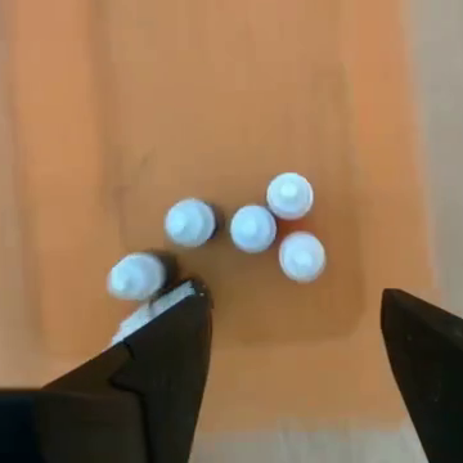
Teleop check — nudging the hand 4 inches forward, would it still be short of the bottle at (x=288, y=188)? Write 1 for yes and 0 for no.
0
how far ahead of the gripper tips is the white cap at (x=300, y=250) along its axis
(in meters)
Approximately 0.059 meters.
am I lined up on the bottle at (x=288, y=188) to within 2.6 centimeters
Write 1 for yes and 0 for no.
1
